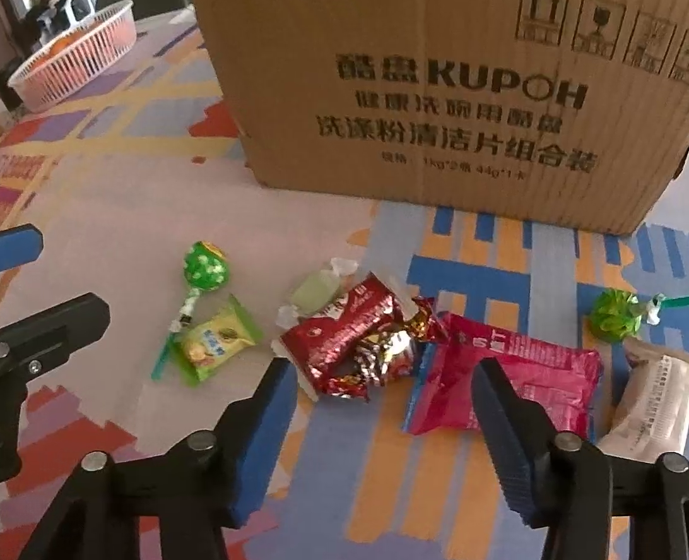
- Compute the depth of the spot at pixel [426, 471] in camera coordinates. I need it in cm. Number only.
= 13.9
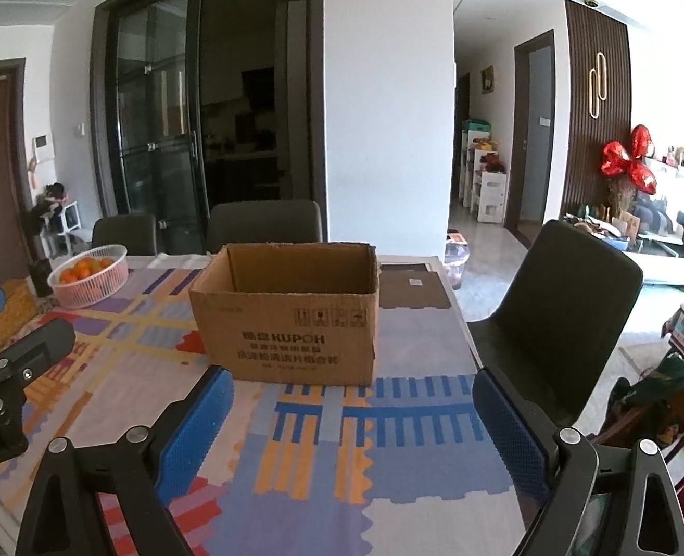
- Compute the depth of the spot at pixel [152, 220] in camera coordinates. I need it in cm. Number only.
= 91.2
